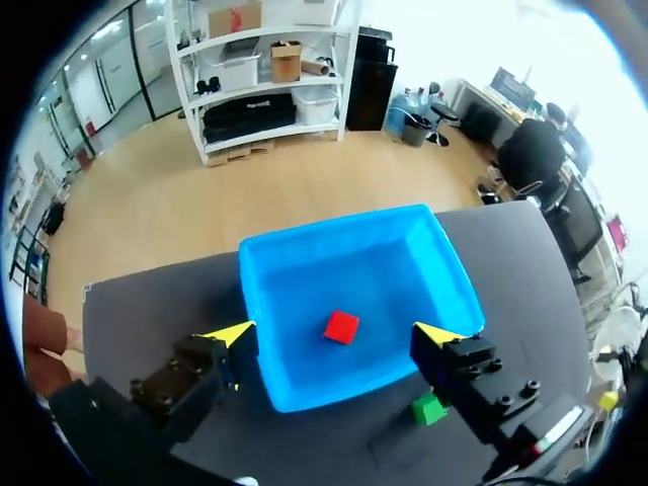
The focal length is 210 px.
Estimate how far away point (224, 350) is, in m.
0.072
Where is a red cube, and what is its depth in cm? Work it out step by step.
Location: (342, 327)
Endpoints: (328, 322), (355, 332)
Apparent size = √((355 − 328)² + (332 − 322)²) = 29 px
Actual size ≈ 2.9 cm
Distance = focal length × actual size ÷ apparent size = 210 × 2.9 ÷ 29 = 21.0 cm
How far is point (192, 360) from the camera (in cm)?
6.1
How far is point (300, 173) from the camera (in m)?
1.343
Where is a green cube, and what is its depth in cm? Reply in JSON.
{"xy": [428, 409], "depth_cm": 16.7}
